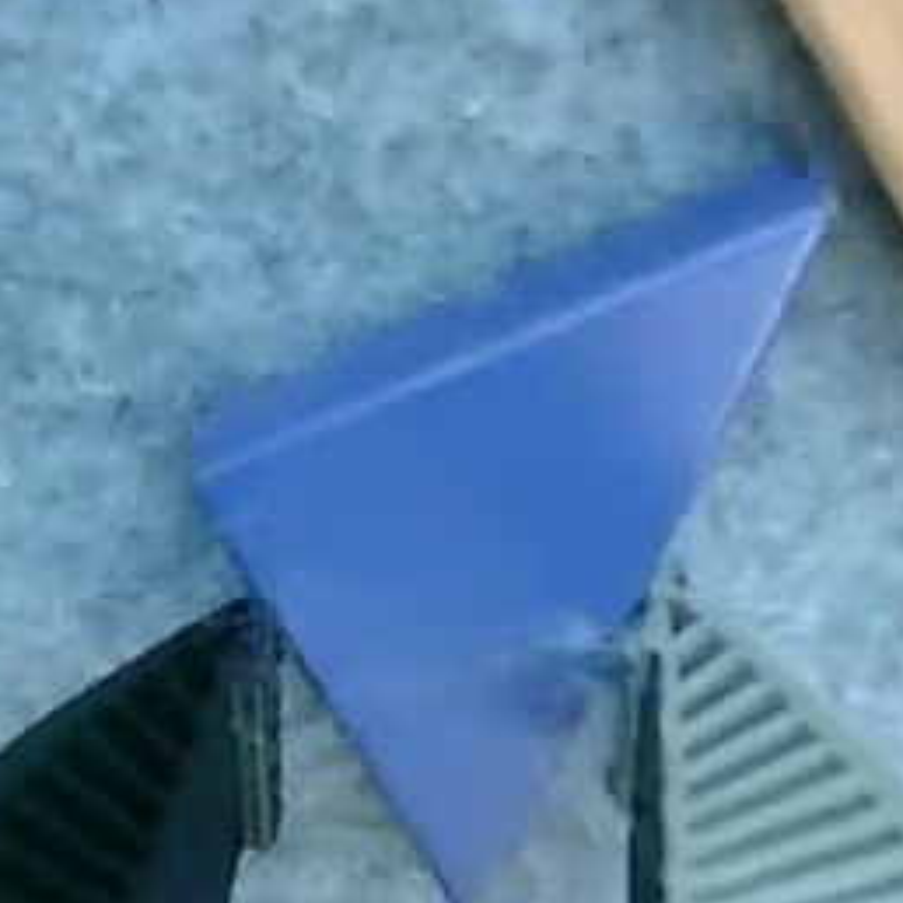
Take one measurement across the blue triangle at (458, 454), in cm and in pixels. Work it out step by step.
True span: about 2.8 cm
Opposite edges: (299, 376), (660, 553)
Span in the image = sqrt((660 - 299)^2 + (553 - 376)^2) = 402 px
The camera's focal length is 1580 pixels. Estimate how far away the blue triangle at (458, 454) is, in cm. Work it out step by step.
Distance from the camera = focal length * true span / span in the image = 1580 * 2.8 / 402 = 11.0 cm
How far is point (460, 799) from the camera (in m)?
0.119
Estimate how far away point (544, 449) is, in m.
0.104
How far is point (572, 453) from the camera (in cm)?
10.4
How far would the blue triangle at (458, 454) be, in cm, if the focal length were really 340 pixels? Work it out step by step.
Distance from the camera = focal length * true span / span in the image = 340 * 2.8 / 402 = 2.4 cm
